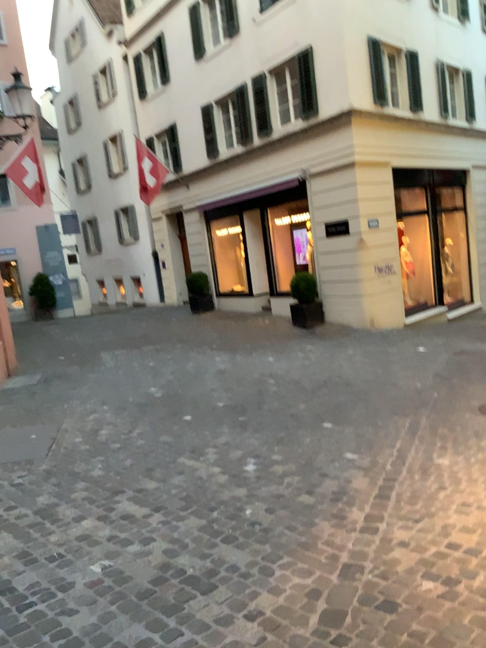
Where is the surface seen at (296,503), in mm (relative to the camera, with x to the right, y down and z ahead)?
(341, 1174, 3396)

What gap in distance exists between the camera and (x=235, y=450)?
438cm

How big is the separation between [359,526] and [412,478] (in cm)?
73

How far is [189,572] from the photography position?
105 inches

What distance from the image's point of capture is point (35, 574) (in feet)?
8.96

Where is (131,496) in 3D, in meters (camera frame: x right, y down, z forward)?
(-0.75, 1.22, 3.68)

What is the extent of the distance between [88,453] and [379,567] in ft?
9.15

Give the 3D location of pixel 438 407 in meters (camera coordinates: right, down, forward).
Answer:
(1.72, 0.79, 4.73)

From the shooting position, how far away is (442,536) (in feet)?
9.34

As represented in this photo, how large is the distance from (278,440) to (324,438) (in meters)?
0.38

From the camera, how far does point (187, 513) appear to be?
334 cm

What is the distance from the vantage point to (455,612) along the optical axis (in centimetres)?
220

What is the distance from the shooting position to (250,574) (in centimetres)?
262

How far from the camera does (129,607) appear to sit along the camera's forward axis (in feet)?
7.77

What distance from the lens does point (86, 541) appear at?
3.07 metres
